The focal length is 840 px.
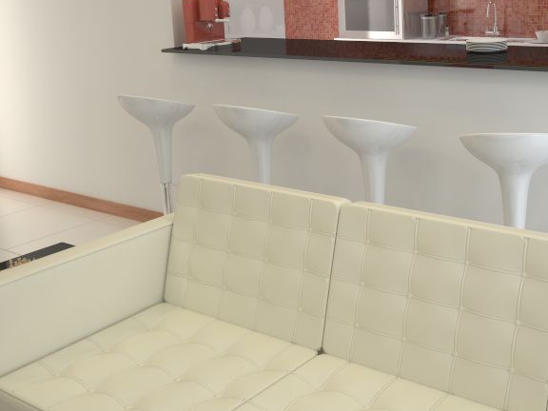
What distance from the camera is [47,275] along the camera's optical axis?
294 cm

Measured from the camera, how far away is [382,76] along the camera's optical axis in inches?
167

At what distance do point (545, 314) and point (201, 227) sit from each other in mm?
1376

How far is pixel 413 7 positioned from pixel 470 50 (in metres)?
3.13

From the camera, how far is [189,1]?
196 inches

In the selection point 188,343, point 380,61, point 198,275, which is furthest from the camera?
point 380,61

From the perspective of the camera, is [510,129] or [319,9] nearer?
[510,129]

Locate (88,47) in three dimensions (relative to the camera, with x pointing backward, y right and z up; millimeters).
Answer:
(-5825, -1277, 1092)

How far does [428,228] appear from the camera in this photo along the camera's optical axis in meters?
2.56

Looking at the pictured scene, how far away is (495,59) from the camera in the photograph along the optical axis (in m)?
3.87

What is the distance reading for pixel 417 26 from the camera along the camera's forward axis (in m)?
7.31

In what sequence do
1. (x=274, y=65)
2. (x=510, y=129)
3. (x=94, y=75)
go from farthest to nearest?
(x=94, y=75) → (x=274, y=65) → (x=510, y=129)

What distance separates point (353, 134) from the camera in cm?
376

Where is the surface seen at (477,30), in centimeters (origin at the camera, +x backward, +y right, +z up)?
(-720, 178, 153)

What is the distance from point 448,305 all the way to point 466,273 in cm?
11

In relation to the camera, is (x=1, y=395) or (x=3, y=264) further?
(x=3, y=264)

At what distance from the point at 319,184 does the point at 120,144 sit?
5.75ft

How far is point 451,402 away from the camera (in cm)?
246

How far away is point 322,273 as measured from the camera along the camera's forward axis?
9.28 ft

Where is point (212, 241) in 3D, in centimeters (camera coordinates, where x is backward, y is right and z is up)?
(-317, -22, -13)

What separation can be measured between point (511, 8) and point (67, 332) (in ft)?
17.1

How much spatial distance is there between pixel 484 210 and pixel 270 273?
1.50m

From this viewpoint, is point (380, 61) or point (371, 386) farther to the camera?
point (380, 61)
